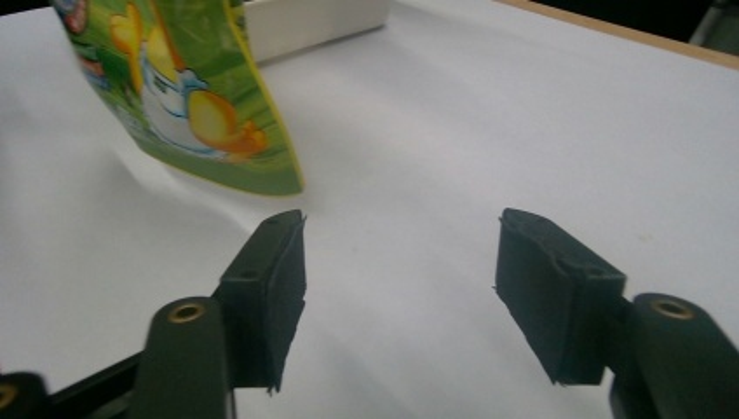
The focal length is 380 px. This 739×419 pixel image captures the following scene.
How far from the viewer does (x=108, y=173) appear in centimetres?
22.4

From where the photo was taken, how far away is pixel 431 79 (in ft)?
1.00

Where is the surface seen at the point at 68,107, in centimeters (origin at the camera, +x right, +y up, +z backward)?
(-21.8, 7.5, -27.3)

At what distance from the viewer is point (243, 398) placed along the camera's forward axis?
0.440 ft

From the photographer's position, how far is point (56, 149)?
24.0 centimetres

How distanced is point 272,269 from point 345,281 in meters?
0.10

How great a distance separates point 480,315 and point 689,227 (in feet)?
0.43

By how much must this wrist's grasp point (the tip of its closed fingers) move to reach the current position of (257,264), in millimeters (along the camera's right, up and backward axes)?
(-31, -2, 38)

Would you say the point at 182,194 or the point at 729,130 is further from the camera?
the point at 729,130

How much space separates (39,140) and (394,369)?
10.62 inches

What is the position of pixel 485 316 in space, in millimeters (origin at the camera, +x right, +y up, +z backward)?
(50, -45, -161)

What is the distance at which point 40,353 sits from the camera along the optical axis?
0.15 m

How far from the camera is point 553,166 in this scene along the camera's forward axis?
0.23m

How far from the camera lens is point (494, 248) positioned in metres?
0.19

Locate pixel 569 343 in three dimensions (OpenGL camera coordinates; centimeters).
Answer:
(3.9, -2.6, -7.3)

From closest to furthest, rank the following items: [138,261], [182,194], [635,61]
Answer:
[138,261]
[182,194]
[635,61]

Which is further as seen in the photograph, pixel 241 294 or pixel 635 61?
pixel 635 61

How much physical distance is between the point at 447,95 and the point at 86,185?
245 millimetres

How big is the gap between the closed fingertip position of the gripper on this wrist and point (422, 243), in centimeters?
7.9

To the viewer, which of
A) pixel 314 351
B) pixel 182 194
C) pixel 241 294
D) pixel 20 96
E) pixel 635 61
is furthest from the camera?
pixel 635 61

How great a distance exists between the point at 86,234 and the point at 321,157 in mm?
131

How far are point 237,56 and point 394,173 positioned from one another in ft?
0.37

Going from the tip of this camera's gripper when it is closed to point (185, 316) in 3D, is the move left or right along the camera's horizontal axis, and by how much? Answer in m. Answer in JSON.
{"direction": "left", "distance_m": 0.041}

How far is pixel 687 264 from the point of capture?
181 mm

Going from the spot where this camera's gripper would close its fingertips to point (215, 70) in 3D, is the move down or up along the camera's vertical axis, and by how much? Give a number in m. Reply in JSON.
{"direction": "up", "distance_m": 0.063}

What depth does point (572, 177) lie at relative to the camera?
0.736 feet

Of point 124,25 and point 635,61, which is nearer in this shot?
point 124,25
